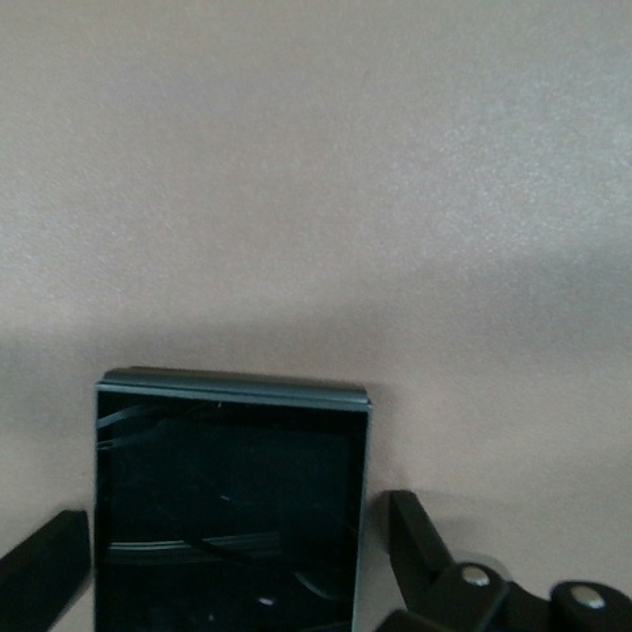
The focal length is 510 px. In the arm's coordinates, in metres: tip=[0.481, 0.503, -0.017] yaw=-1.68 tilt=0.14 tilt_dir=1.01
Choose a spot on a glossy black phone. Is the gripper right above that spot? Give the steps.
Glossy black phone: pixel (229, 514)
Spot straight below the gripper: (238, 503)
Offset right in the image ≈ 0.003 m
Offset up in the image ≈ 0.010 m (as if seen from straight overhead; perspective puts the point's pixel below the landing spot)
Image right, in the arm's axes = (cos(yaw), sin(yaw)) = (cos(-1.68), sin(-1.68)) = (-0.109, -0.994)
Image up, in the arm's axes = (-sin(yaw), cos(yaw)) = (0.994, -0.109)
Move = offset right × image right + offset up × image up = 0.003 × (-0.109, -0.994) + 0.010 × (0.994, -0.109) = (0.010, -0.004) m
Target = tip + move = (0.481, 0.503) + (0.010, -0.004) = (0.491, 0.499) m
Distance to move = √(0.010² + (-0.004)²) = 0.011 m
Lined up (within 0.02 m)? 0.011 < 0.02, so yes
